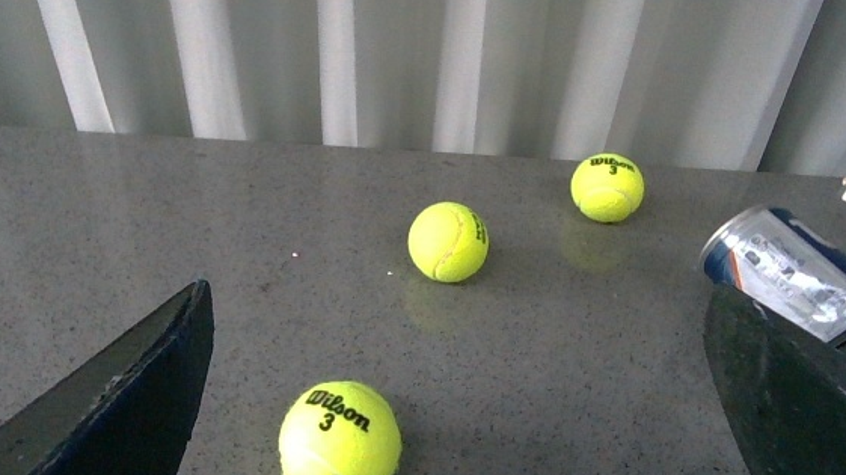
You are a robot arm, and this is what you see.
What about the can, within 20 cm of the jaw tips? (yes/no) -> no
